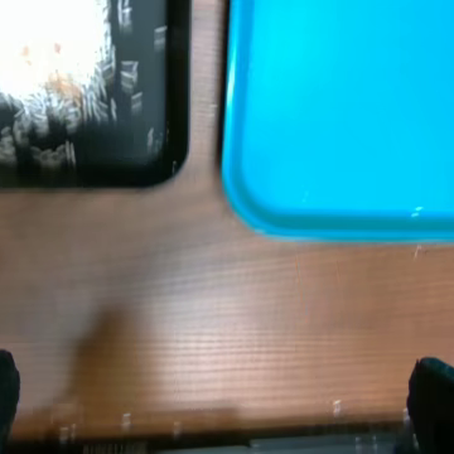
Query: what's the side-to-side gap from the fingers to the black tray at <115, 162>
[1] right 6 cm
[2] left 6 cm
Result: 2
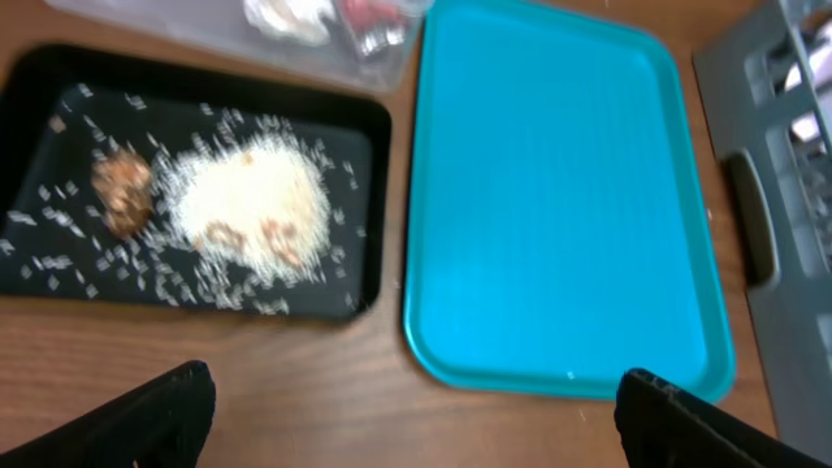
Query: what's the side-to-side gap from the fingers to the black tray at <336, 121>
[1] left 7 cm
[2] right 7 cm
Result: 1
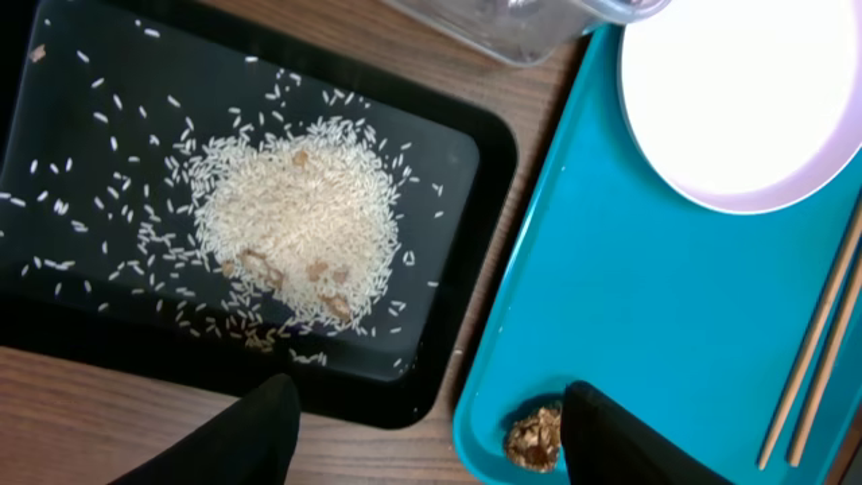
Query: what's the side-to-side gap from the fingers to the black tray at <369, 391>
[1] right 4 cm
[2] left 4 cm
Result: 2
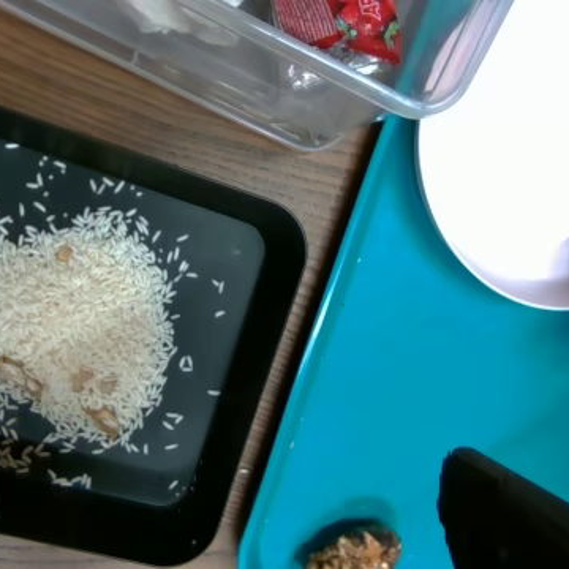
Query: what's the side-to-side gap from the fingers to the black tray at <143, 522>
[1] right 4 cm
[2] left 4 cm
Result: 2
